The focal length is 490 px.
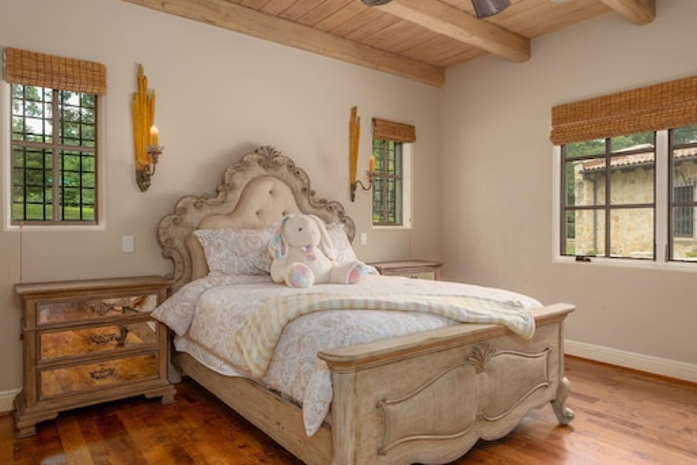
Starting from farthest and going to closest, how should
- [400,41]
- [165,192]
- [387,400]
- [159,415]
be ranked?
[400,41], [165,192], [159,415], [387,400]

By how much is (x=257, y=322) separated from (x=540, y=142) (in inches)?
125

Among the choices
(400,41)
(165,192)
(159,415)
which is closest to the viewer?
(159,415)

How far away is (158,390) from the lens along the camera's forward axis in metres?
3.13

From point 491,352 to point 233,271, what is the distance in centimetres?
186

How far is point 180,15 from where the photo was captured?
11.7ft

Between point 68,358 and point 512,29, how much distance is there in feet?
13.4

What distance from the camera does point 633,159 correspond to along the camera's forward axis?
3.73 meters

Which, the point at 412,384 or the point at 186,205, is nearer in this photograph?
the point at 412,384

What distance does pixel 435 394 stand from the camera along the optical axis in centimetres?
204

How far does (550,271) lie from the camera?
421cm

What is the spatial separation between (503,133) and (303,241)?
247 cm

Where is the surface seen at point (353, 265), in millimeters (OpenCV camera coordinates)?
(41, 217, 3182)

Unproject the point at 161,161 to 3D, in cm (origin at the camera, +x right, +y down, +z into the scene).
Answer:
(-133, -51, 355)

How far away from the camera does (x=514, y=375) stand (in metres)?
2.39

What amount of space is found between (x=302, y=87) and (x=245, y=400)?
271 centimetres

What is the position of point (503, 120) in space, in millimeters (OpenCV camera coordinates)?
(1492, -1077, 4584)

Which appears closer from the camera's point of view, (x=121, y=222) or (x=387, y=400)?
(x=387, y=400)

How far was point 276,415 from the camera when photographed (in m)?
2.22

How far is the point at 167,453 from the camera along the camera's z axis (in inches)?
97.0

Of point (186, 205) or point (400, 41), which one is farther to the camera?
point (400, 41)

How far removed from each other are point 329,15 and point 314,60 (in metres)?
0.45

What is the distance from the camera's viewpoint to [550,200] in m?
4.19
